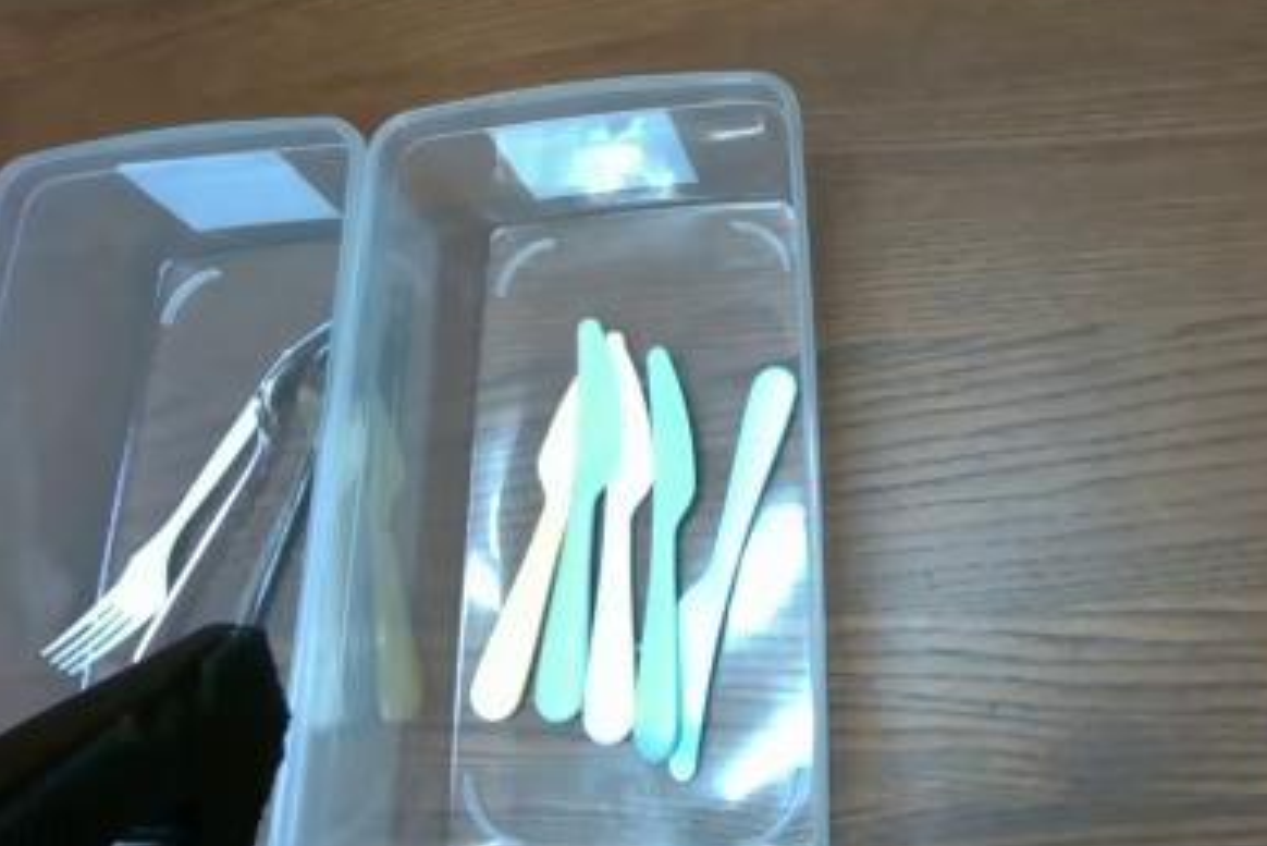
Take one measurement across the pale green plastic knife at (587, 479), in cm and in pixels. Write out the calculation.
Physical size ≈ 16.7 cm
Edge pixels: (558, 721), (605, 339)
Apparent size = √((605 − 558)² + (721 − 339)²) = 385 px
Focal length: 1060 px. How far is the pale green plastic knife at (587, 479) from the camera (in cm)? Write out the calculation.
Depth = focal length × physical size / apparent size = 1060 × 16.7 / 385 = 46.0 cm
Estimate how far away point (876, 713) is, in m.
0.430
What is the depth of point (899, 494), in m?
0.460
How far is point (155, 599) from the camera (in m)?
0.497
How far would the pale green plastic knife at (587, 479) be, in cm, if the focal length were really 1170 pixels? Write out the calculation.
Depth = focal length × physical size / apparent size = 1170 × 16.7 / 385 = 50.8 cm
